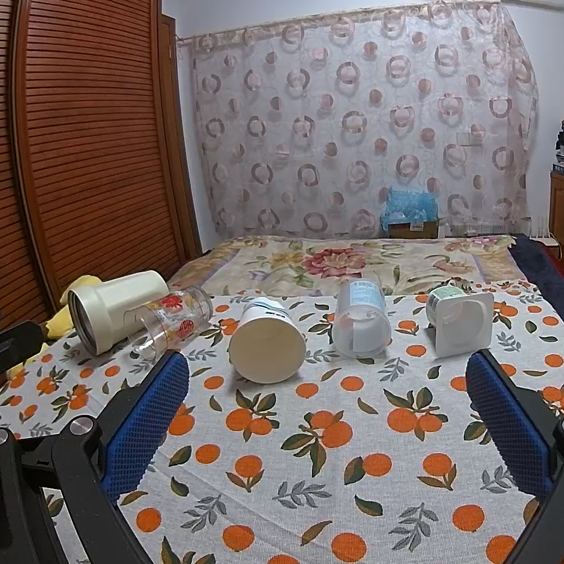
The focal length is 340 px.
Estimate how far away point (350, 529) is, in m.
0.16
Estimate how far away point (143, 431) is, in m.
0.07
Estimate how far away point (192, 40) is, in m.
2.02
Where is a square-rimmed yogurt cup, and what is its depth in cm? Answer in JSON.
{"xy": [460, 320], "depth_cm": 31.5}
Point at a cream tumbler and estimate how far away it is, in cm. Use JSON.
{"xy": [118, 309], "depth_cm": 36.9}
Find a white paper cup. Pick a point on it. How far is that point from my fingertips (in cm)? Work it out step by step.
Where the fingertips would meet: pixel (329, 352), depth ≈ 12.9 cm
White paper cup: pixel (265, 340), depth ≈ 30.3 cm
Ahead = object depth - fingertip depth = 30.3 - 12.9 = 17.4 cm
Right of the fingertips ≈ -5.7 cm
Down from the fingertips ≈ 3.8 cm
Straight-line distance = √(ahead² + right² + down²) = √(17.4² + (-5.7)² + 3.8²) = 18.7 cm
